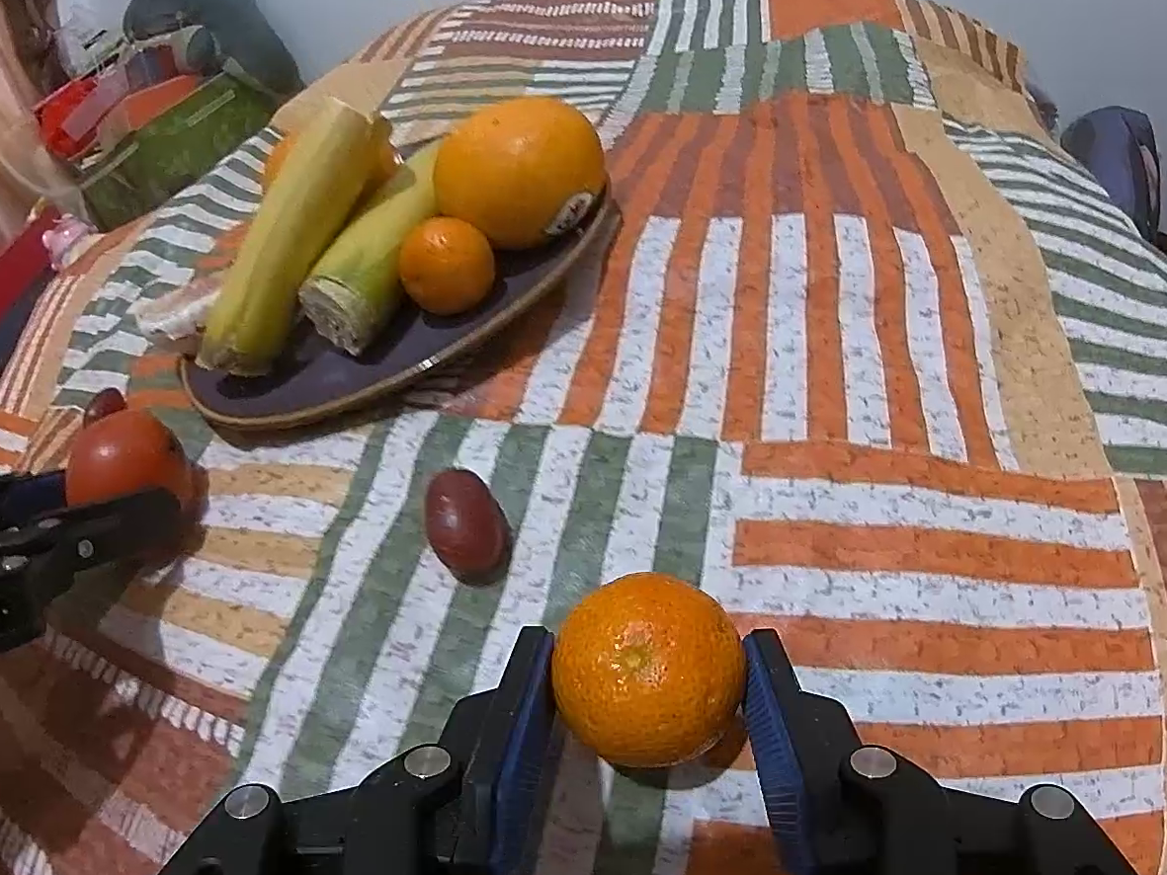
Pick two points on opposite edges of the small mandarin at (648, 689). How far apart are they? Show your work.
Actual size ≈ 3.7 cm
Edges: (641, 573), (654, 768)
Apparent size = √((654 − 641)² + (768 − 573)²) = 195 px
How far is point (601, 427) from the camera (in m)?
0.175
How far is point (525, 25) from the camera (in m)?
0.434
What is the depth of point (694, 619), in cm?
10.9
